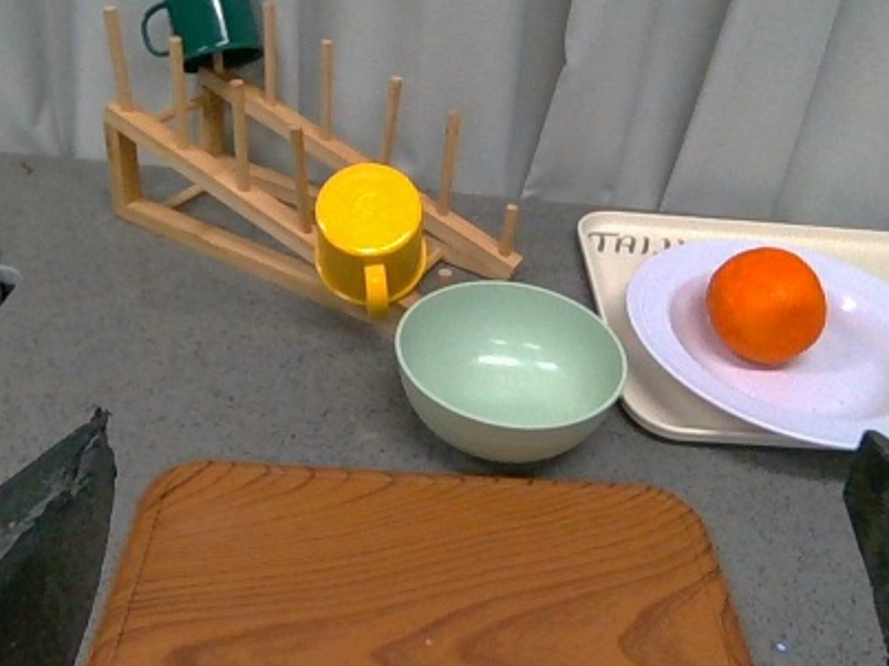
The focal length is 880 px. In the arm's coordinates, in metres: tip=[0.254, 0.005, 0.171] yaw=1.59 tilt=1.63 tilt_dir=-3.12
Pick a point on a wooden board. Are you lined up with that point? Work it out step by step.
Wooden board: pixel (418, 636)
Where the gripper would land if lowered straight down: below the image
Error right in the image ≈ 0.011 m
Error up in the image ≈ 0.210 m
Image right, in the arm's axes = (cos(yaw), sin(yaw)) = (cos(1.59), sin(1.59)) = (-0.019, 1.000)
Image up, in the arm's axes = (-sin(yaw), cos(yaw)) = (-1.000, -0.019)
Move = error right × image right + error up × image up = 0.011 × (-0.019, 1.000) + 0.210 × (-1.000, -0.019) = (-0.210, 0.007) m
Goal = tip + move = (0.254, 0.005) + (-0.210, 0.007) = (0.044, 0.012) m
Distance to move = √((-0.210)² + 0.007²) = 0.210 m
Lined up (within 0.02 m)? 0.210 ≥ 0.02, so no
